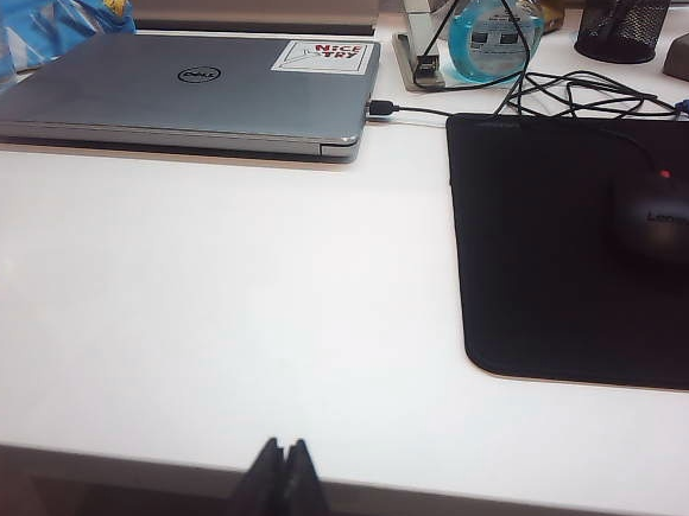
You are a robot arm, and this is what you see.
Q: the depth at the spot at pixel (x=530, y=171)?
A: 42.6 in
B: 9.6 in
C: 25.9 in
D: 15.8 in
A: D
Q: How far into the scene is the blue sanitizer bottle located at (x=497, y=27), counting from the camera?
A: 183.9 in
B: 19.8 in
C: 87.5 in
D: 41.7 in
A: B
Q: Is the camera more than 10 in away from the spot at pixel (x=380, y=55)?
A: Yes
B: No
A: A
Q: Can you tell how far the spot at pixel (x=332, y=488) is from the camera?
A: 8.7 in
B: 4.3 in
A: A
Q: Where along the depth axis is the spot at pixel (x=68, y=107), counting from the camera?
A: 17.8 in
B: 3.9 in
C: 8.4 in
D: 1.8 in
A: A
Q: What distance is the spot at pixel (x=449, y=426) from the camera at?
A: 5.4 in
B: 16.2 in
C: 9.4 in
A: C
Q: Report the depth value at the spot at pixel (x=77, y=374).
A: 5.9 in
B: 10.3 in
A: B
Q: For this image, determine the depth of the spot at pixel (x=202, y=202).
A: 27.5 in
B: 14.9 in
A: B
